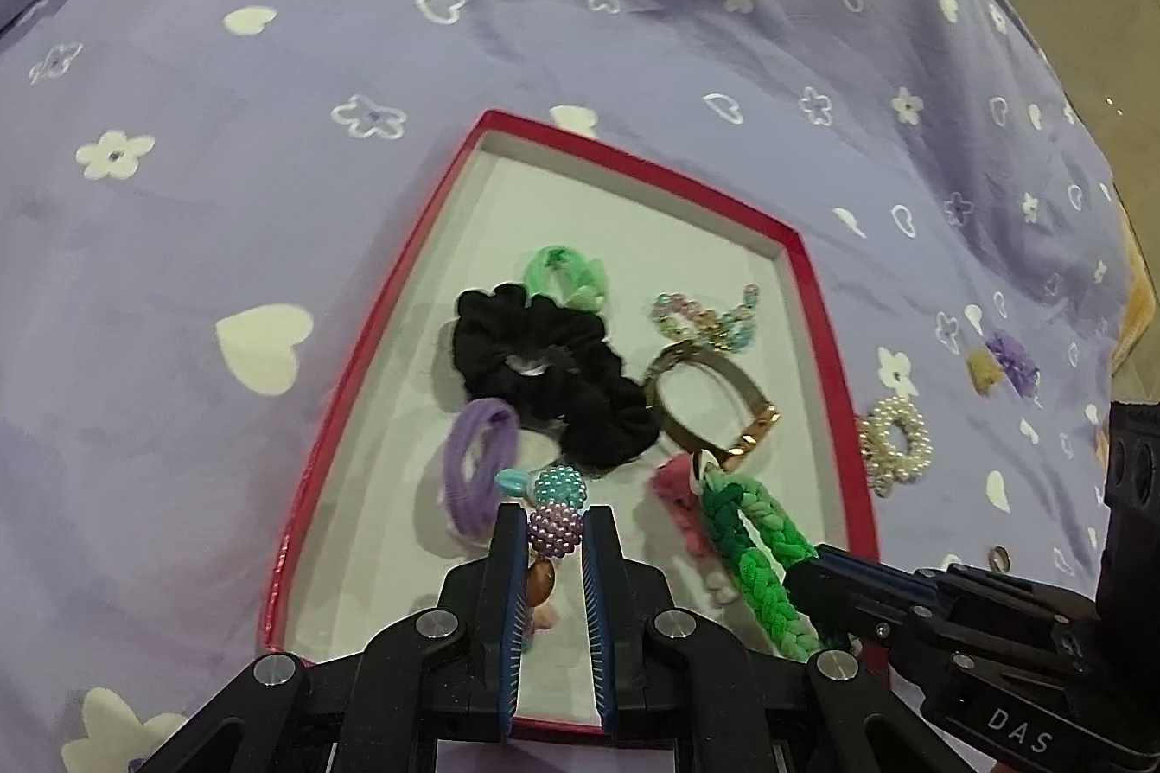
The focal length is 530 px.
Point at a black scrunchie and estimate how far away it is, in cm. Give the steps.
Pixel: (583, 386)
Opposite edges: (456, 307), (657, 435)
Span in the image = sqrt((657 - 456)**2 + (435 - 307)**2) = 238 px
Physical span ~ 9.0 cm
Depth = focal length * physical span / span in the image = 530 * 9.0 / 238 = 20.0 cm
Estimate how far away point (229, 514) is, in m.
0.140
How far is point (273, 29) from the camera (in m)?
0.259
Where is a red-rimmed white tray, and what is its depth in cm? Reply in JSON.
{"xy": [367, 550], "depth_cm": 15.4}
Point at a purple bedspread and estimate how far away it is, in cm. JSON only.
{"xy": [213, 128], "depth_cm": 21.1}
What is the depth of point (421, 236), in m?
0.211
